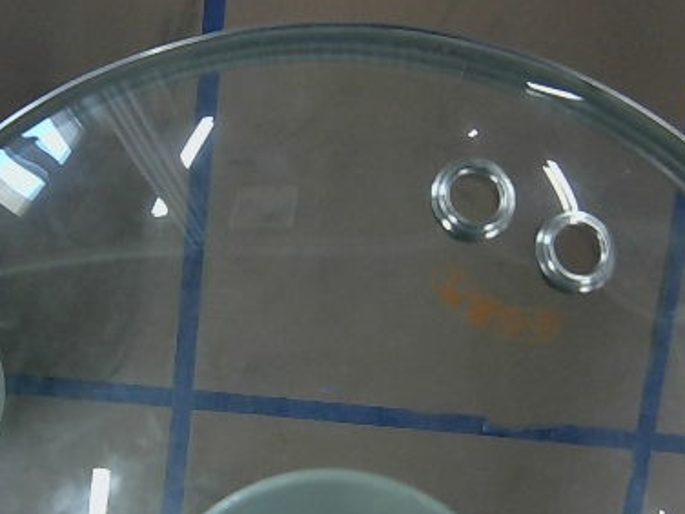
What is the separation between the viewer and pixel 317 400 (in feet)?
1.363

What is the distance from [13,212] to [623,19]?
32.5 centimetres

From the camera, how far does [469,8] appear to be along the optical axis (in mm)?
413

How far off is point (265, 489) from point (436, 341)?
250 millimetres

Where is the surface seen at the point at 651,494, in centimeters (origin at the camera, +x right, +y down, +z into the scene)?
(15.0, 11.7, 41.9)

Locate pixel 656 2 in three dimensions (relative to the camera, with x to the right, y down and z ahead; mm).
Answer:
(148, -120, 421)

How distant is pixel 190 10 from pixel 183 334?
6.09 inches

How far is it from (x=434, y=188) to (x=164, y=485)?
0.206 m

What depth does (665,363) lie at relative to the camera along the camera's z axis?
40.8cm

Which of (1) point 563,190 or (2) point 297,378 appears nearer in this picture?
(1) point 563,190

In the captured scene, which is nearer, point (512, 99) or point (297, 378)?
point (512, 99)

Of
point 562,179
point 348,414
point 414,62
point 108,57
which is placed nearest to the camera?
point 414,62

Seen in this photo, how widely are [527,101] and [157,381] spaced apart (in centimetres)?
22.6

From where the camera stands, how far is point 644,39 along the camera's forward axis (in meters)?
0.422

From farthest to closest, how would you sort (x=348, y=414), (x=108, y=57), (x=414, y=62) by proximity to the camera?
1. (x=348, y=414)
2. (x=108, y=57)
3. (x=414, y=62)

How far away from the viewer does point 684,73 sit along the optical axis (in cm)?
42.6

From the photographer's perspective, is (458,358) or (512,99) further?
(458,358)

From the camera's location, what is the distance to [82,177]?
200 millimetres

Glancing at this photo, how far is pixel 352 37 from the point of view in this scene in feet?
0.607

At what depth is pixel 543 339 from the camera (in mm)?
405

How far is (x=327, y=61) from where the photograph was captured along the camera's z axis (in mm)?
191

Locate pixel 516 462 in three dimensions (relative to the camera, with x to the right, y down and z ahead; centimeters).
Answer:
(9.1, 10.7, 44.3)

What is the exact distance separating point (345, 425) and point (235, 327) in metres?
0.090
